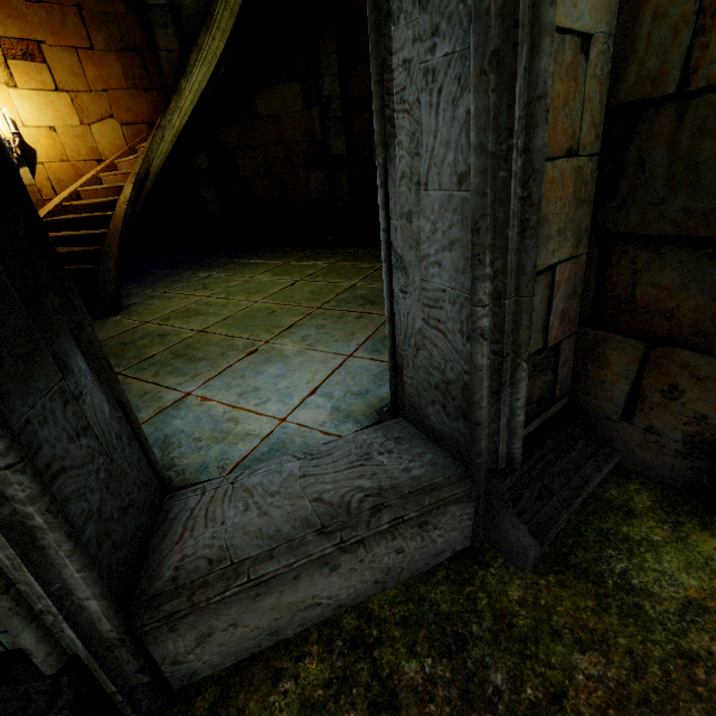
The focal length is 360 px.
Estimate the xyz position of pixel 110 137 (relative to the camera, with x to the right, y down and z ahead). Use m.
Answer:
(-5.32, -4.74, 7.68)

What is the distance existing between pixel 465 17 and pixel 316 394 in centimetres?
255

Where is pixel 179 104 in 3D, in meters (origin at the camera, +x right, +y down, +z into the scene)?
(-3.03, -4.31, 6.09)

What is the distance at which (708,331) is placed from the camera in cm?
163

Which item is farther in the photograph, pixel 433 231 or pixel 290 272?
pixel 290 272

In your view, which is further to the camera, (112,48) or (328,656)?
(112,48)

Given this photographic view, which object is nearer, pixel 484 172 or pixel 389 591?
pixel 484 172

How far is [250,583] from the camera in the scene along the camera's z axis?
1.51m

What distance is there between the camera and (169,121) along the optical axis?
6.09m

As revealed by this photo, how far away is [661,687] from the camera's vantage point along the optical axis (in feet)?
4.56

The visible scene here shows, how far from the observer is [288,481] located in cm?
195

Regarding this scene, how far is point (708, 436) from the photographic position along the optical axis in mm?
1774

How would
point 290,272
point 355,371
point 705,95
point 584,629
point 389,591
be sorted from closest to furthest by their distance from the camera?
point 705,95, point 584,629, point 389,591, point 355,371, point 290,272

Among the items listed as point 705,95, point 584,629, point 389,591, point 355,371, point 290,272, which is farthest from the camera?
point 290,272

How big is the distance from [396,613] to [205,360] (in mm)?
3087

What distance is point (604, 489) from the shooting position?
2.06m

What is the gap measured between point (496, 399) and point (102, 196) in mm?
8232

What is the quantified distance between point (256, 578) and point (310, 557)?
0.24 metres

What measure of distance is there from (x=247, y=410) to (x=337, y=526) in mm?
1629

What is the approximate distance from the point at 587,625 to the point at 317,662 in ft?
4.07

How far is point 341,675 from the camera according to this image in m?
1.61

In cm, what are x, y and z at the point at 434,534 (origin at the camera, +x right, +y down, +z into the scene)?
(40, 92, 187)

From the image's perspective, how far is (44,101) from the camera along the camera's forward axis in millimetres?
6812
